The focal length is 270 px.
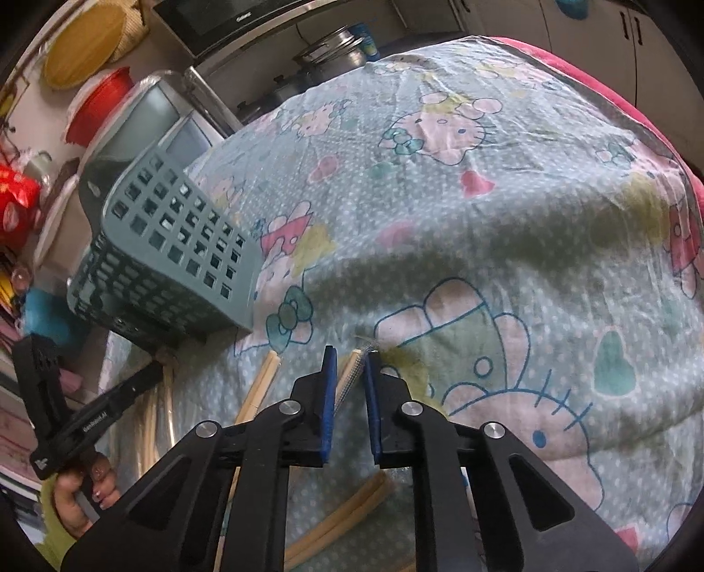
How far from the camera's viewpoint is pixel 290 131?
317 millimetres

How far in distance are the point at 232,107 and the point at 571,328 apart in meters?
1.19

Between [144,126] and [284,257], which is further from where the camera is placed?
[144,126]

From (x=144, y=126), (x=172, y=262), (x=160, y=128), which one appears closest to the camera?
(x=172, y=262)

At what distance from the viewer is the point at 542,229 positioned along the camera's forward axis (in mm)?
101

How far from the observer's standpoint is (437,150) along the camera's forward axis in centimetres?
16.8

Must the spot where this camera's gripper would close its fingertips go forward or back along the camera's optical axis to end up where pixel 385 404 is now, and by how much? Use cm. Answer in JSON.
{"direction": "back", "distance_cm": 4.9}

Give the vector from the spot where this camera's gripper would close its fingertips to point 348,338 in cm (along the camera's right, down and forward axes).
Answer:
(-0.2, -1.2, 0.5)

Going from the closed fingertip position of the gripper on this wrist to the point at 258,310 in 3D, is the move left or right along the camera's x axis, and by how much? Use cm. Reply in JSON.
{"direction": "left", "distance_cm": 6.1}

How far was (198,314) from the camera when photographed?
0.16 metres

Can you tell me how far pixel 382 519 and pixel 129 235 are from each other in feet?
0.58

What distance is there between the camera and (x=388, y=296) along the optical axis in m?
0.13

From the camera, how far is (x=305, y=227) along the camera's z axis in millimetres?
192

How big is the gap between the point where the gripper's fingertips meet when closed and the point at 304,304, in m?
0.04

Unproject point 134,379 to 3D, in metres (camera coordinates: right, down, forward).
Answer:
(-0.192, 0.080, 0.174)

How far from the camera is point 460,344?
0.351 feet

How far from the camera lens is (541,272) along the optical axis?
101mm

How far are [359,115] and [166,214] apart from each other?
0.23 metres

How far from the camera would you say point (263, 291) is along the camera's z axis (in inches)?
6.94

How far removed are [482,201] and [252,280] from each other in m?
0.16

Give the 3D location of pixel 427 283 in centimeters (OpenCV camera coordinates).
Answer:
(3.7, -0.3, 12.4)

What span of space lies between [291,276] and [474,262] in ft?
0.34

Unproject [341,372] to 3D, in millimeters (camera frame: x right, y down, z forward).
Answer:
(-4, 40, 127)

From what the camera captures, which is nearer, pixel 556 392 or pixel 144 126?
pixel 556 392

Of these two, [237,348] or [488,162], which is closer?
[488,162]

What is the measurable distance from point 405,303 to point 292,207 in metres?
0.14

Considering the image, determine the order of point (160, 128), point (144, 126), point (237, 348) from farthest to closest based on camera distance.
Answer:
point (160, 128), point (144, 126), point (237, 348)
